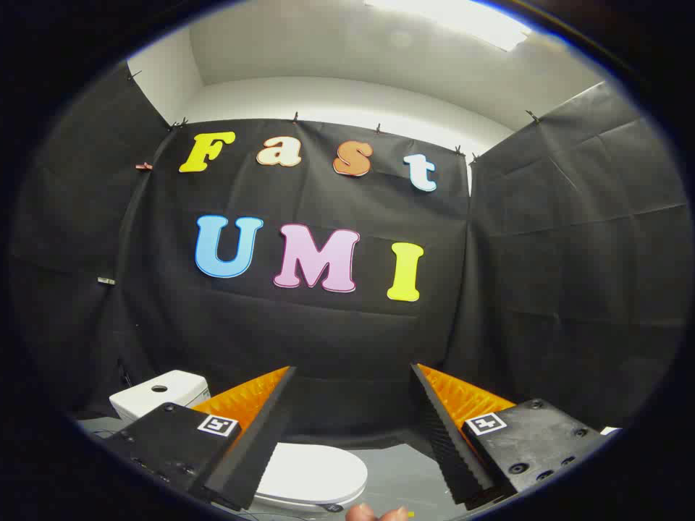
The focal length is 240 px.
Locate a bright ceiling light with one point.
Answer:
(459,19)

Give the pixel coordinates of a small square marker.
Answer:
[218,425]

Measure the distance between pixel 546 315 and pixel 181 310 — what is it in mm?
1526

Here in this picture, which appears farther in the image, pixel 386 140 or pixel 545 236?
pixel 386 140

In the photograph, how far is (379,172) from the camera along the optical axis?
1.18 meters

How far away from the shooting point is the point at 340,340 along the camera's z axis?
3.209 feet

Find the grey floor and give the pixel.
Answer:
(405, 470)

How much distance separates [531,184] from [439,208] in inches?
21.17

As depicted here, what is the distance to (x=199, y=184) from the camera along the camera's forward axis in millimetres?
1004

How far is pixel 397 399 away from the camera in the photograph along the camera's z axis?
97.1 centimetres

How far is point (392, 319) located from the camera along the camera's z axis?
1034 millimetres

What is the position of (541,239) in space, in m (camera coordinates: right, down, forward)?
(0.790, -0.112, 0.731)

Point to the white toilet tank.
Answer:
(166, 394)

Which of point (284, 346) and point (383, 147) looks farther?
point (383, 147)

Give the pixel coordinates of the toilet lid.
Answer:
(315,472)

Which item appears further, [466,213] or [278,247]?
[466,213]

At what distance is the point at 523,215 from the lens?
846 millimetres

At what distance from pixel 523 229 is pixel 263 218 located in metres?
1.18

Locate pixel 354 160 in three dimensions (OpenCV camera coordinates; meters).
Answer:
(0.032, -0.616, 1.166)

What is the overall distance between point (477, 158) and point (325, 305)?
1.37m

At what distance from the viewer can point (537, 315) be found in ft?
2.18

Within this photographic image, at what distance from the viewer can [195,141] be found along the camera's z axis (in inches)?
40.87
